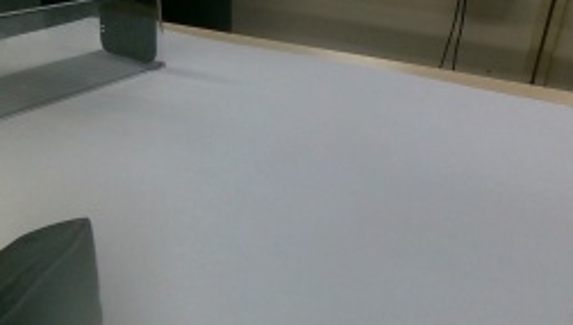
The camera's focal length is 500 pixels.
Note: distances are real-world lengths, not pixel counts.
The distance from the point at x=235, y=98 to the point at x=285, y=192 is 0.154 m.
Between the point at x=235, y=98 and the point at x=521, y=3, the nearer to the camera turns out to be the point at x=235, y=98.
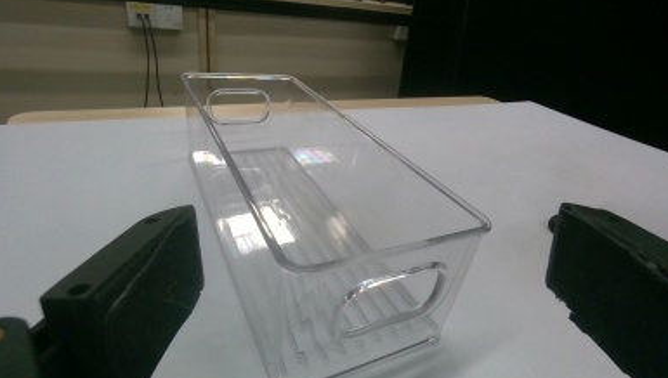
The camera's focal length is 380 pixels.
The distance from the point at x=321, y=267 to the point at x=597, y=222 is 0.081 m.
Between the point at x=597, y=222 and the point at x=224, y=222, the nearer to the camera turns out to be the point at x=597, y=222.
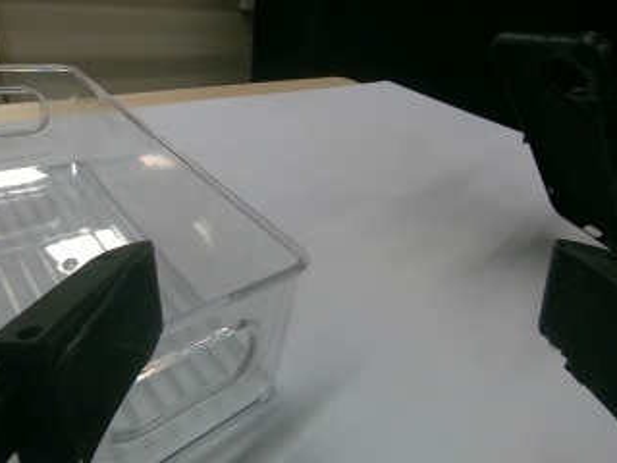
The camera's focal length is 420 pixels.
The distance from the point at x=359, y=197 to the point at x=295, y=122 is 0.172 m.
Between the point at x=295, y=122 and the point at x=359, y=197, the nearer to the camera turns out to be the point at x=359, y=197.
